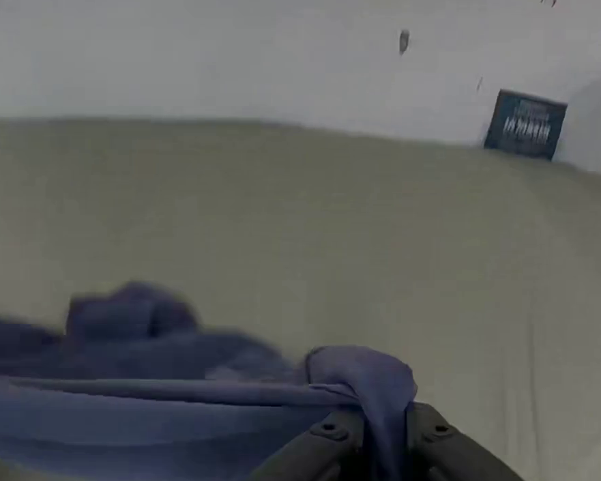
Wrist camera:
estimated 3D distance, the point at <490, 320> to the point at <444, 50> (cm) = 55.0
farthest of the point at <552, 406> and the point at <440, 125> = point at <440, 125>
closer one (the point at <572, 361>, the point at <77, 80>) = point at <572, 361>
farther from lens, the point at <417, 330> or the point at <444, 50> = point at <444, 50>
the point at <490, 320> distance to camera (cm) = 35.0
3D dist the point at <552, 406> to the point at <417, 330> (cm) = 14.5
